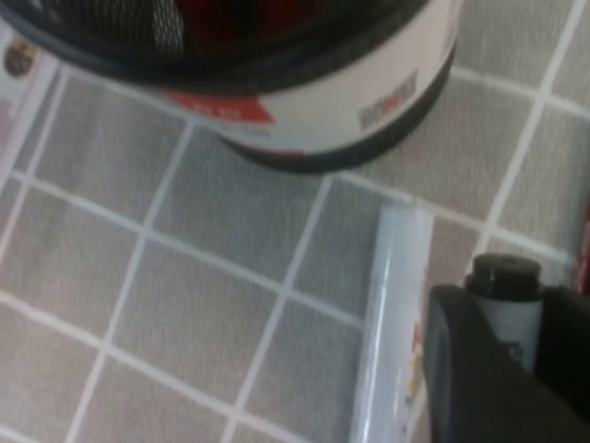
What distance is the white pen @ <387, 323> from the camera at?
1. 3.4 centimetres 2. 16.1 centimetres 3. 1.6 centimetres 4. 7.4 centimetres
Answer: 2.
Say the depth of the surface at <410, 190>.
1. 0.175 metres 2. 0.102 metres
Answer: 1.
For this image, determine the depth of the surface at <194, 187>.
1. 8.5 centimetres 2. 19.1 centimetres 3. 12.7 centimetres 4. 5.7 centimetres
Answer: 2.
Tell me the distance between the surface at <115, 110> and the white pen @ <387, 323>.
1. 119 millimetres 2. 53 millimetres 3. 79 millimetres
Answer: 1.
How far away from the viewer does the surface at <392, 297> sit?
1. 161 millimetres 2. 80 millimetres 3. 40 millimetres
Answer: 1.
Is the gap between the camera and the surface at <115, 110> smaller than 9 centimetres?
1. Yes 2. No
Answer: 2.
